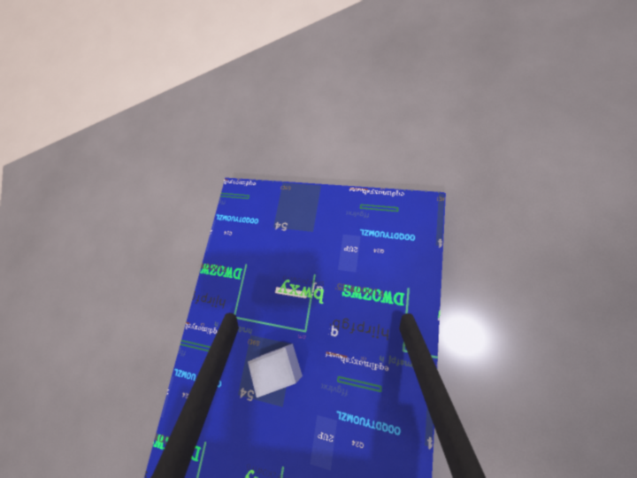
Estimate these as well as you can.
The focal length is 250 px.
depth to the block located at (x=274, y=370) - 139 mm
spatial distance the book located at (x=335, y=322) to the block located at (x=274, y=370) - 45 mm
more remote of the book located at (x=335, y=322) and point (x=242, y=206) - Point (x=242, y=206)
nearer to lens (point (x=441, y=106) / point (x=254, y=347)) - Point (x=254, y=347)
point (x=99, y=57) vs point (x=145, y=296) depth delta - 1313 mm
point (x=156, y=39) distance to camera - 1457 mm
